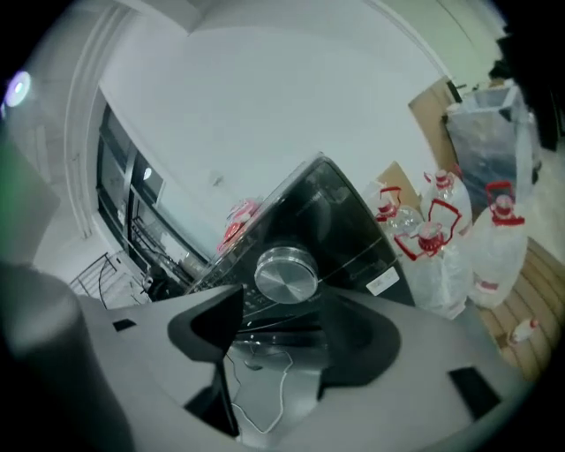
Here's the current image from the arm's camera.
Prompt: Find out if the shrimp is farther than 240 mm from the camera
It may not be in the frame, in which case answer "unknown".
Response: unknown

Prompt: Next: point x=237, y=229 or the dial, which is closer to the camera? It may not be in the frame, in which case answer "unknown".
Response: dial

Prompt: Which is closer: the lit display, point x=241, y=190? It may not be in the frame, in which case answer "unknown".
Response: unknown

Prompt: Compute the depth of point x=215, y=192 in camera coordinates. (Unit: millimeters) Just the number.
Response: 928

